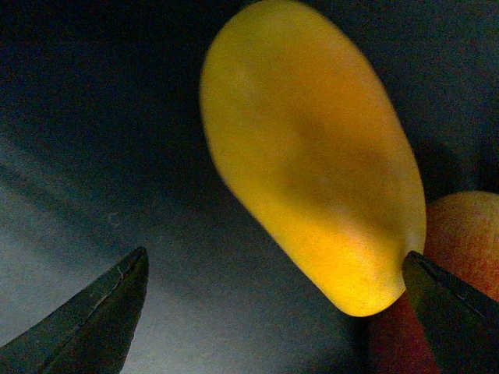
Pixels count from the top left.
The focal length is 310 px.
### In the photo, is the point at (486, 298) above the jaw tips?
no

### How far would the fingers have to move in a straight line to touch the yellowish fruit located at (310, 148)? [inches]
1.5 inches

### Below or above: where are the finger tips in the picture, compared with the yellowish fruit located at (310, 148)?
below

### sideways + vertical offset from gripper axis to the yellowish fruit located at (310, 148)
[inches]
right by 0.4 inches; up by 1.4 inches

